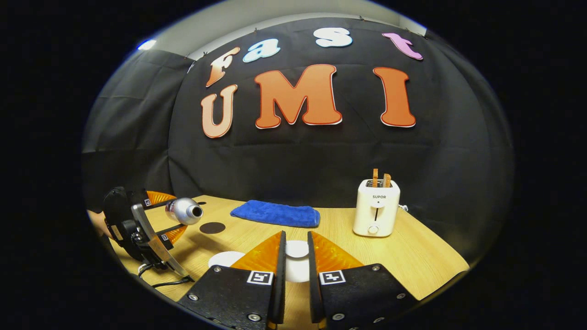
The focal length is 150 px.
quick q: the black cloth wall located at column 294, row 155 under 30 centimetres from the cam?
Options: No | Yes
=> No
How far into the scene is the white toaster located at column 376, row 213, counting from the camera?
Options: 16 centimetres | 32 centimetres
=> 32 centimetres
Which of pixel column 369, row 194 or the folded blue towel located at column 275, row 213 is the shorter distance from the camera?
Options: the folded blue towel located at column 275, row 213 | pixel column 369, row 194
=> pixel column 369, row 194
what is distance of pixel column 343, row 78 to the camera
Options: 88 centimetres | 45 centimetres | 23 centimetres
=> 45 centimetres
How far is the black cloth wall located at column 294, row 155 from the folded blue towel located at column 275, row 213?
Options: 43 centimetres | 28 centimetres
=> 28 centimetres
